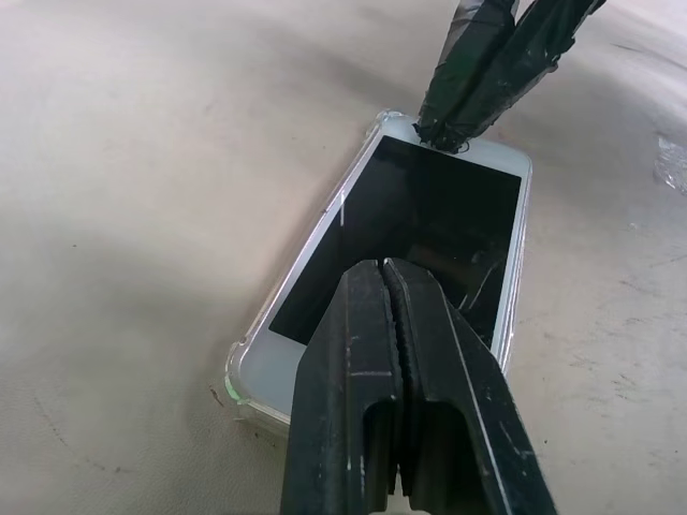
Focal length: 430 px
Give me the depth of the point at x=170, y=276. (in m) Tell me briefly. The camera is 0.104 meters from the point at x=170, y=276.
depth of the point at x=200, y=117
(in m) Tell me briefly. The point at x=200, y=117 sits about 0.136 meters away.
What's the distance from my viewpoint to the point at x=648, y=54? (in m) Tell me briefly. Depth: 0.231 meters.
Report the depth value at the point at x=310, y=260. (in m) Tell me briefly. 0.115 meters, roughly.
